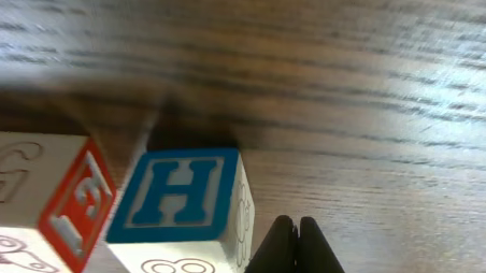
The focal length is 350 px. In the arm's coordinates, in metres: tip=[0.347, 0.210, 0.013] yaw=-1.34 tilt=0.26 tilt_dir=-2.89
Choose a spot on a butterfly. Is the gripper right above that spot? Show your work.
Butterfly: pixel (1, 250)
Where the gripper would land: (293, 173)
Gap right in the picture: about -0.070 m
Gap up in the picture: about 0.007 m (measured parallel to the ground, though from here the point appears below the landing spot)
Picture right, in the arm's axes = (cos(yaw), sin(yaw)) = (cos(-1.34), sin(-1.34)) = (0.229, -0.973)
Picture up, in the arm's axes = (-sin(yaw), cos(yaw)) = (0.973, 0.229)
Move = gap right * picture right + gap up * picture up = -0.070 * (0.229, -0.973) + 0.007 * (0.973, 0.229) = (-0.009, 0.070) m
Target = tip + move = (0.347, 0.210) + (-0.009, 0.070) = (0.338, 0.280) m
Distance to move = sqrt((-0.009)^2 + 0.070^2) = 0.071 m
Lined up (within 0.02 m)? 0.071 >= 0.02, so no
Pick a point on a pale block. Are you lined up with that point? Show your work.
Pale block: pixel (34, 187)
Where the gripper would land: (293, 173)
Gap right in the picture: about -0.064 m
Gap up in the picture: about 0.017 m (measured parallel to the ground, though from here the point appears below the landing spot)
Picture right, in the arm's axes = (cos(yaw), sin(yaw)) = (cos(-1.34), sin(-1.34)) = (0.229, -0.973)
Picture up, in the arm's axes = (-sin(yaw), cos(yaw)) = (0.973, 0.229)
Move = gap right * picture right + gap up * picture up = -0.064 * (0.229, -0.973) + 0.017 * (0.973, 0.229) = (0.002, 0.066) m
Target = tip + move = (0.347, 0.210) + (0.002, 0.066) = (0.349, 0.276) m
Distance to move = sqrt(0.002^2 + 0.066^2) = 0.066 m
Lined up (within 0.02 m)? 0.066 >= 0.02, so no
